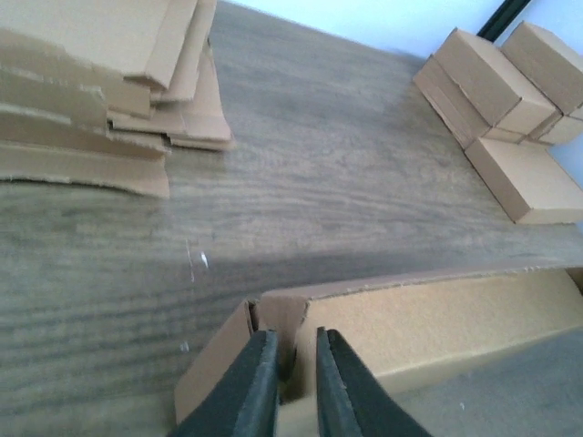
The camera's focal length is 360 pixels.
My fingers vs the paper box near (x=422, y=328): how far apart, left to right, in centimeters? 4.2 cm right
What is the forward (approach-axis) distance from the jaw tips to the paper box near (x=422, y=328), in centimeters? around 2.2 cm
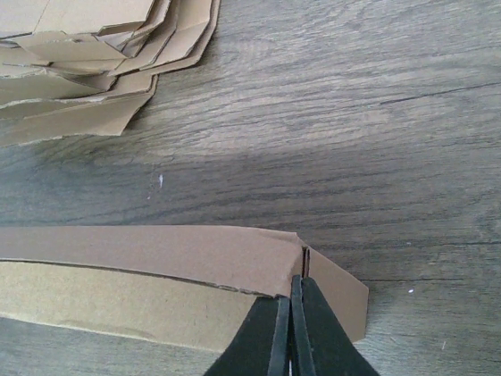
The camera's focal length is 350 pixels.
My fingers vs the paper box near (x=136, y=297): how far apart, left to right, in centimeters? 4.9 cm left
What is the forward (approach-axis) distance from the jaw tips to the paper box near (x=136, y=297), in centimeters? around 1.2 cm
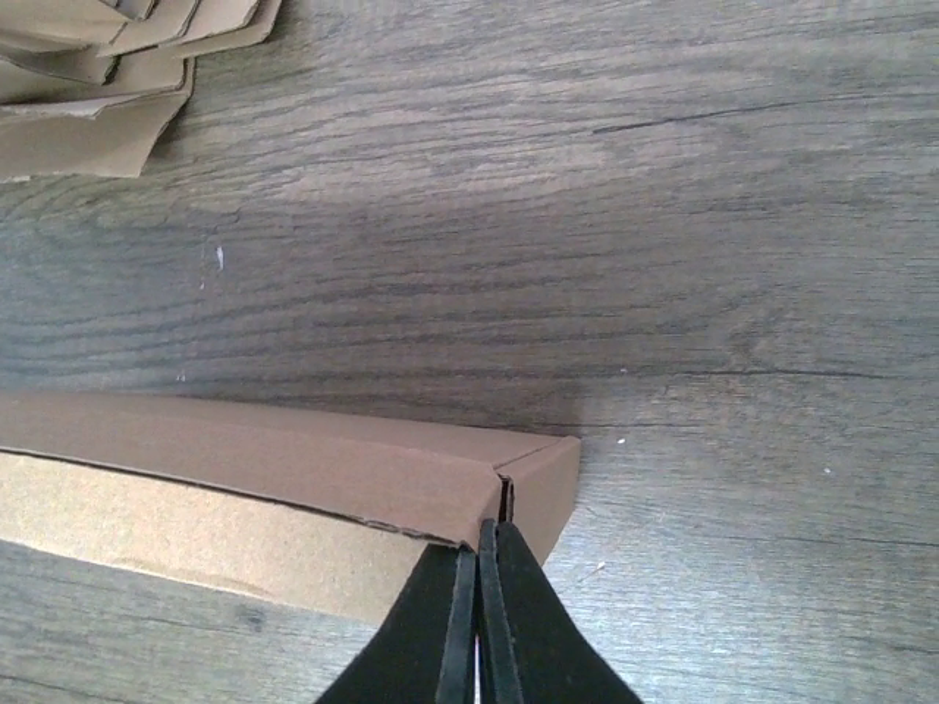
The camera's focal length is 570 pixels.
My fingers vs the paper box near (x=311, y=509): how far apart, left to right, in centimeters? 3.1 cm left
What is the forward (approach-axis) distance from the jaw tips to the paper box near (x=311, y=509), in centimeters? around 1.3 cm
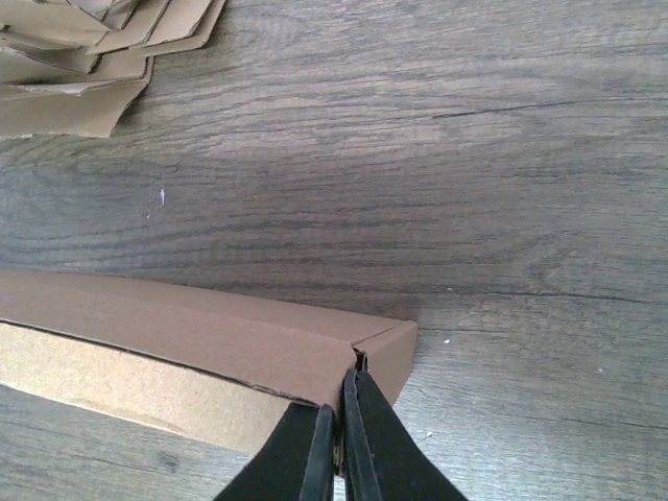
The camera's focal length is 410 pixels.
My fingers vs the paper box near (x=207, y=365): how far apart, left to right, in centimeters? 3.0 cm left
